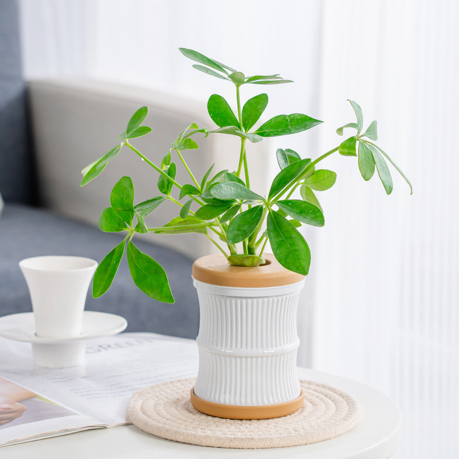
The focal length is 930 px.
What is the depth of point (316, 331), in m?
1.781
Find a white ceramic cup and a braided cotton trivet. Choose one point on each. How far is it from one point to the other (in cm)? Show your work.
White ceramic cup: pixel (58, 293), depth ≈ 96.9 cm
Braided cotton trivet: pixel (236, 433), depth ≈ 78.0 cm
Difference across the image ≈ 21.2 cm
Depth difference = 96.9 - 78.0 = 18.9 cm
Total distance = sqrt(difference across the image^2 + depth difference^2) = sqrt(21.2^2 + 18.9^2) = 28.4 cm
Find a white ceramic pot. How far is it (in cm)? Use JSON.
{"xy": [248, 349], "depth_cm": 80.1}
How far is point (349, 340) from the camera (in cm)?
172.3
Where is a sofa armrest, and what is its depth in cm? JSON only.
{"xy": [96, 133], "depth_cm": 200.5}
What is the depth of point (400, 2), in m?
1.502
